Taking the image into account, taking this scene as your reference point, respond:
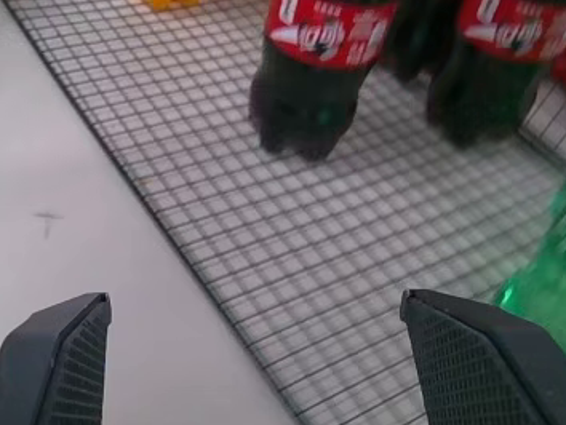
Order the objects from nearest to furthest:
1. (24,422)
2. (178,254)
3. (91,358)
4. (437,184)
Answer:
(24,422) → (91,358) → (178,254) → (437,184)

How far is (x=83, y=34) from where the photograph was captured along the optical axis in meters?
0.41

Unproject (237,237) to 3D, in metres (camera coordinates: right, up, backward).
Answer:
(-0.023, -0.013, -0.321)

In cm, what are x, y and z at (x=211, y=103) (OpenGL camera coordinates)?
(-4.4, 6.7, -39.2)

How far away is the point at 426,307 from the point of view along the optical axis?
98 mm

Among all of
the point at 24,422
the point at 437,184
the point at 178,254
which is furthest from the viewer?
the point at 437,184

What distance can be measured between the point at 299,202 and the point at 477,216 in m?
0.10

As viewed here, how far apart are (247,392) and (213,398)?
0.01 m

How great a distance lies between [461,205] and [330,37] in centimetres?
12.8

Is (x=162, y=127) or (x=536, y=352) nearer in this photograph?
(x=536, y=352)

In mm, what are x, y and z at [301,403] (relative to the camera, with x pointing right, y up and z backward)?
(8, -81, -264)

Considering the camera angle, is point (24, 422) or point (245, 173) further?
point (245, 173)

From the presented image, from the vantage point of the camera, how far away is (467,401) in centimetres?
8.3

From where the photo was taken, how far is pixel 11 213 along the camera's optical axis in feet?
0.97

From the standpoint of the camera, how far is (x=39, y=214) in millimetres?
298

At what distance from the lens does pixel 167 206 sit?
1.060 feet

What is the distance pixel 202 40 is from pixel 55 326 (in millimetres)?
381

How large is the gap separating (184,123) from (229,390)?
174mm

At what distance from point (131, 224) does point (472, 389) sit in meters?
0.25

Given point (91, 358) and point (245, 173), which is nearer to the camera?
point (91, 358)

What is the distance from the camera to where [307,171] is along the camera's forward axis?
1.213 feet

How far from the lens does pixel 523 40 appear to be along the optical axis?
372 millimetres

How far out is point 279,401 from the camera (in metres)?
0.26
